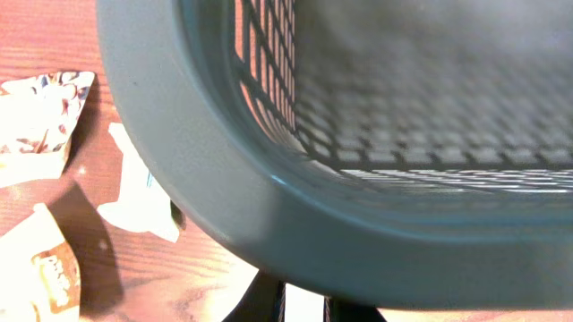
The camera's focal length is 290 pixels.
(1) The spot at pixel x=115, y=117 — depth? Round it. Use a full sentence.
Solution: The spot at pixel x=115, y=117 is at a depth of 34 centimeters.
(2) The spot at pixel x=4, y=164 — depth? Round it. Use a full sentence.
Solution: The spot at pixel x=4, y=164 is at a depth of 32 centimeters.
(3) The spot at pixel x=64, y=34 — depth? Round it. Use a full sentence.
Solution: The spot at pixel x=64, y=34 is at a depth of 35 centimeters.
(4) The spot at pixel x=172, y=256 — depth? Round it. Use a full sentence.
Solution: The spot at pixel x=172, y=256 is at a depth of 33 centimeters.
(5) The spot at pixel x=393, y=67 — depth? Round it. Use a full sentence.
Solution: The spot at pixel x=393, y=67 is at a depth of 31 centimeters.
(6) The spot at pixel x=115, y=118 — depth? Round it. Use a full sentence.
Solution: The spot at pixel x=115, y=118 is at a depth of 34 centimeters.
